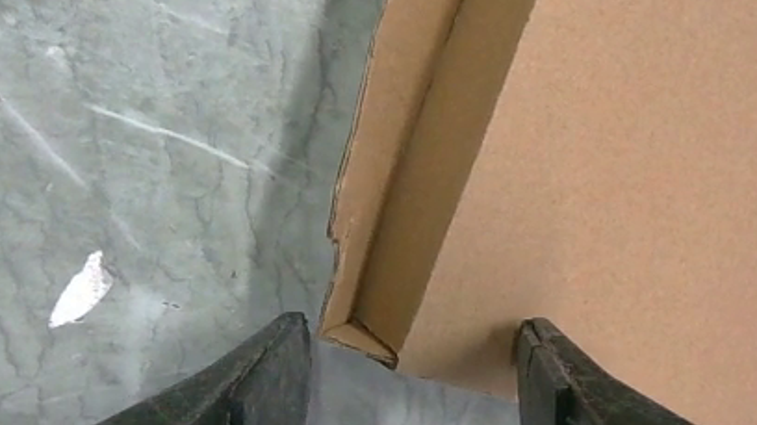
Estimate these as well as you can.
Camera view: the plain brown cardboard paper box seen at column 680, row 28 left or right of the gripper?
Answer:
From what I can see, right.
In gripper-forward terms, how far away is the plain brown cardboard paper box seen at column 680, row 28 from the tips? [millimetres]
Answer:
The plain brown cardboard paper box seen at column 680, row 28 is 48mm ahead.
